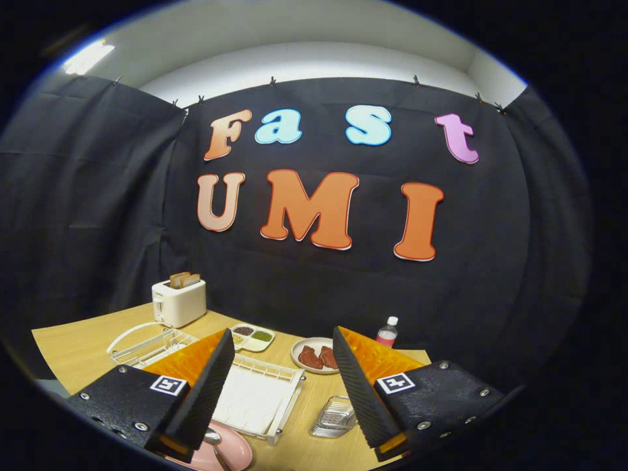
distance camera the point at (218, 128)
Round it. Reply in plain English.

It's about 92 cm away.

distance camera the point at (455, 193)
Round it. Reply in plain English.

It's about 64 cm away.

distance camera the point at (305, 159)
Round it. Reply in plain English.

It's about 78 cm away.

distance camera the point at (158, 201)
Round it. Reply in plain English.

It's about 90 cm away.

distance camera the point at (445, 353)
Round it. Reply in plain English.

It's about 61 cm away.

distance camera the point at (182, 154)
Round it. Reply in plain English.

It's about 96 cm away.

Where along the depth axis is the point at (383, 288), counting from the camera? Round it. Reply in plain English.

Looks like 69 cm.

